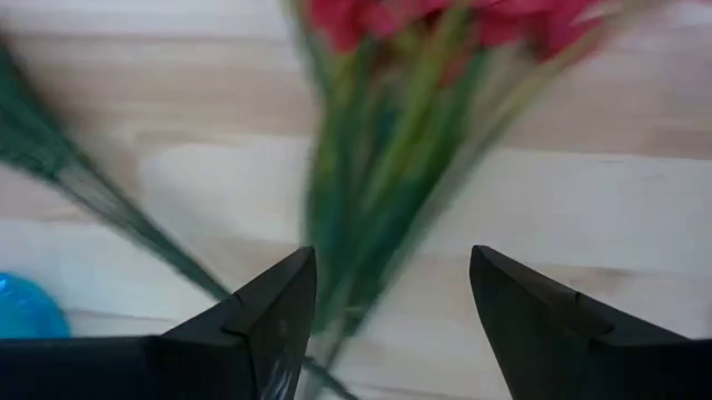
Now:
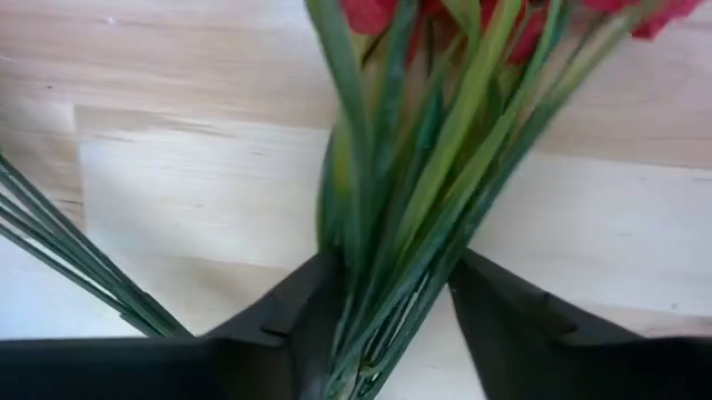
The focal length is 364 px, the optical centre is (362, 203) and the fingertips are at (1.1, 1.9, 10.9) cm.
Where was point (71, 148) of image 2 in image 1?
[133, 161]
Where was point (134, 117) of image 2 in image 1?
[176, 136]
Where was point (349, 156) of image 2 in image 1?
[329, 148]
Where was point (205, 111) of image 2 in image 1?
[225, 129]
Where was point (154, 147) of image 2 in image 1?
[191, 157]
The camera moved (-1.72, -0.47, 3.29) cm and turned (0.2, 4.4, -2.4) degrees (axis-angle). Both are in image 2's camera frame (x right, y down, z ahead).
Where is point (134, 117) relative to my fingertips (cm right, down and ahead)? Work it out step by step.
Match in image 1: (176, 136)
Lens distortion: small
Corrected for the turn = (176, 136) rotated by (-0.2, -4.4, 2.4) degrees = (143, 126)
Shift in x = 143 − 134 = 9 px, too small to triangulate
Depth by eye ≈ 9.5 cm
Right of the camera = (x − centre x) × depth / focal length = (134 − 362) × 9.5 / 364 = -6.0 cm
Down from the camera = (y − centre y) × depth / focal length = (117 − 203) × 9.5 / 364 = -2.2 cm
Offset = (right, down, depth) − fingertips = (-6.0, -2.2, 9.5) − (1.1, 1.9, 10.9) = (-7.1, -4.1, -1.4) cm
Is that point where the fingertips would close? no
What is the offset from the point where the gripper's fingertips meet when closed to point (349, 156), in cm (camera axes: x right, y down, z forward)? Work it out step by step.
Match in image 1: (329, 148)
Lens distortion: small
Corrected for the turn = (329, 148) rotated by (-0.2, -4.4, 2.4) degrees = (303, 147)
Shift in x = 303 − 349 = -46 px
Pixels from centre = 303 − 362 = -59 px
Depth = (focal length × move right − pixels from centre × move ahead) / shift = (364 × (-1.72) − (-59) × 3.29) / (-46) = (-626.08 − (-194.11)) / (-46) = -431.97 / (-46) = 9.4 cm
Right of the camera = (x − centre x) × depth / focal length = (349 − 362) × 9.4 / 364 = -0.3 cm
Down from the camera = (y − centre y) × depth / focal length = (156 − 203) × 9.4 / 364 = -1.2 cm
Offset = (right, down, depth) − fingertips = (-0.3, -1.2, 9.4) − (1.1, 1.9, 10.9) = (-1.4, -3.1, -1.5) cm
Is that point where the fingertips would close? no
